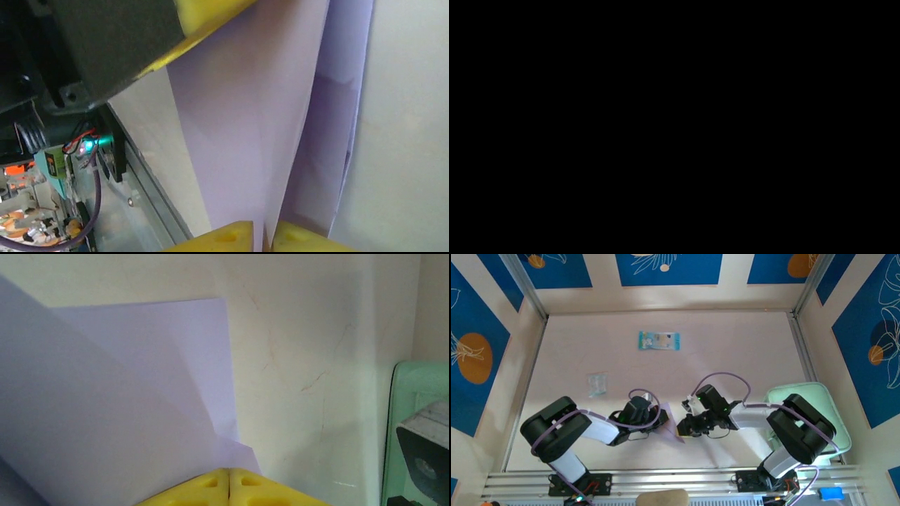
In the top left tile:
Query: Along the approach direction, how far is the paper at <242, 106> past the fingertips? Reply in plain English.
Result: 5.2 cm more.
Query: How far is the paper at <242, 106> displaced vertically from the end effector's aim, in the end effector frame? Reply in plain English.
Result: Shift 1.9 cm up to line up.
